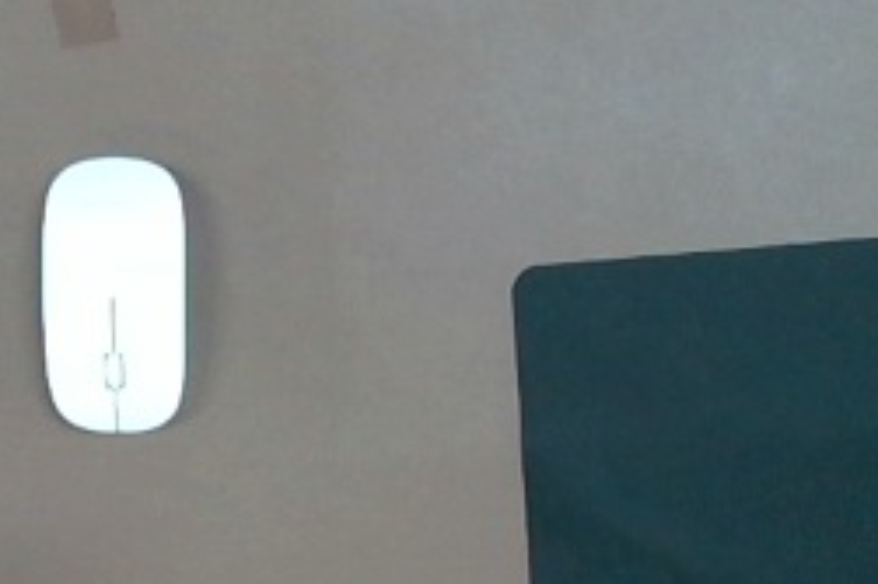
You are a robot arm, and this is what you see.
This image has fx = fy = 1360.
Operator: If I add a logo on one half, which half makes it overlap the mouse, right or left? Answer in JSON.
Robot: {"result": "left"}
Operator: Looking at a transparency of this image from the side where it reads correctly, is the mouse to the right or left? Answer in JSON.
Robot: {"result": "left"}
